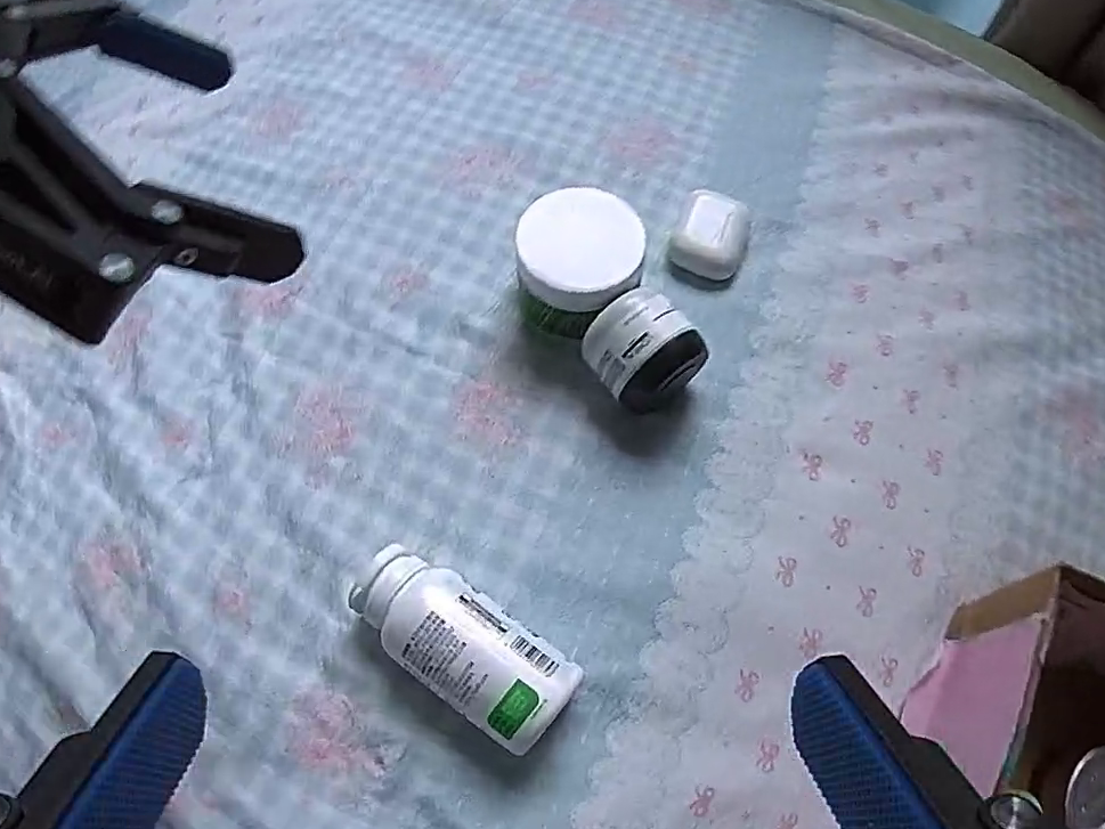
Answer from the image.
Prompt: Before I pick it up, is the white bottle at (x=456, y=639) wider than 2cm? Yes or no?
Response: Yes.

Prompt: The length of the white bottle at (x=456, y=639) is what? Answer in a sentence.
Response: It's 10cm long.

